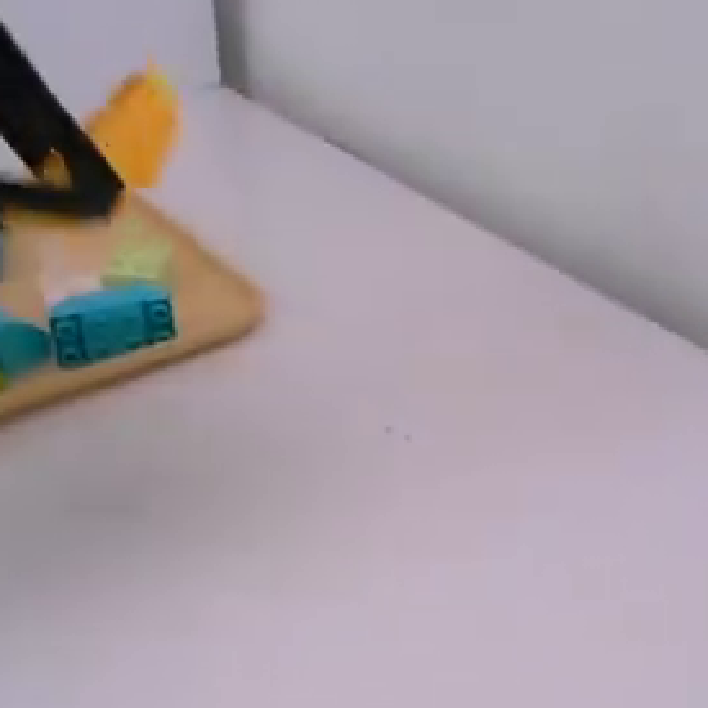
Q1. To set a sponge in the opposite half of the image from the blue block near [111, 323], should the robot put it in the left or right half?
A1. right

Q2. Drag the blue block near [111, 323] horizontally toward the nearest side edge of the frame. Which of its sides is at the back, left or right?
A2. right

